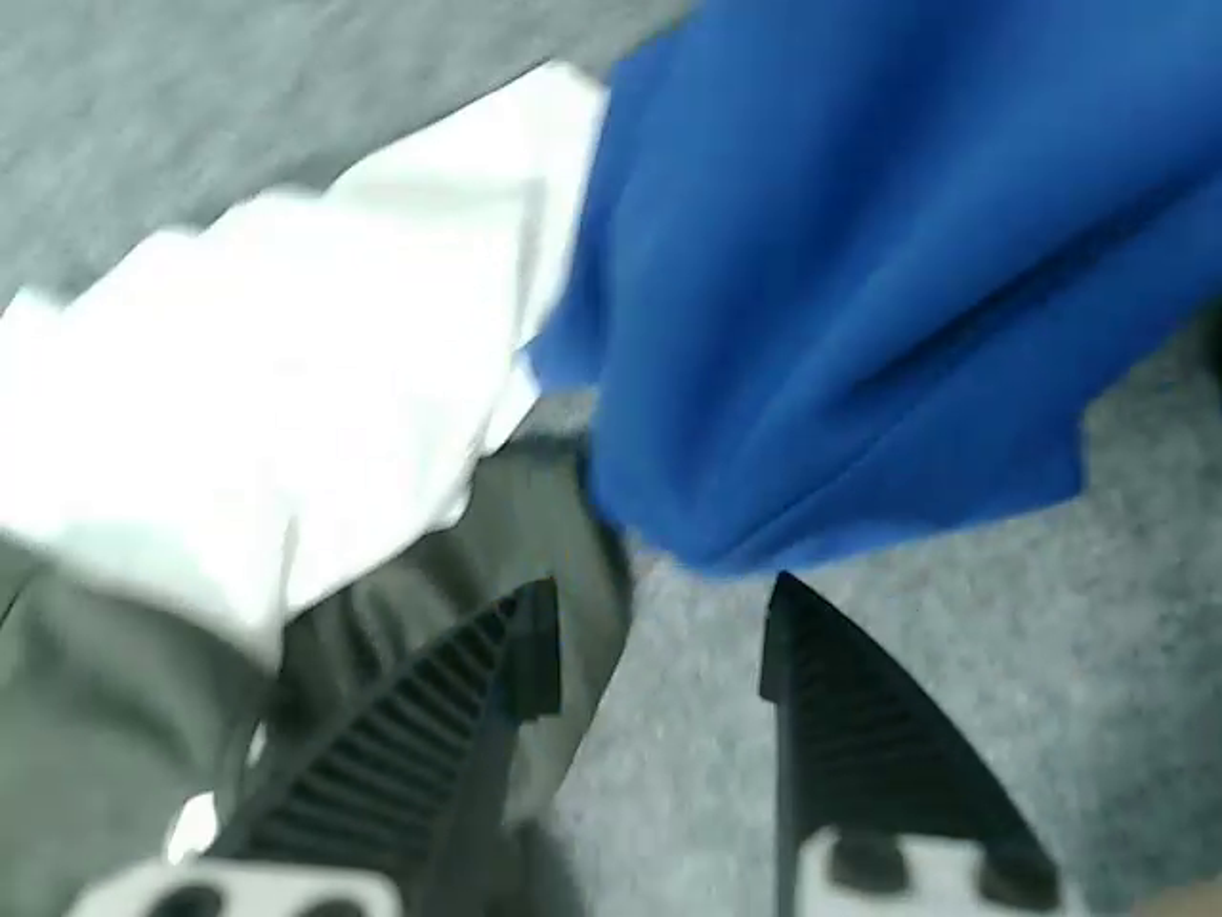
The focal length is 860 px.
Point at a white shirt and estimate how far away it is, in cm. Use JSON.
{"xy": [287, 400], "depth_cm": 18.8}
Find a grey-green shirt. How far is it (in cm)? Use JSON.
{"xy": [518, 535], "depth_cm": 19.6}
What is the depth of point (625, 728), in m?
0.21
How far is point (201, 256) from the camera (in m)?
0.19
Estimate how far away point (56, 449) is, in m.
0.19
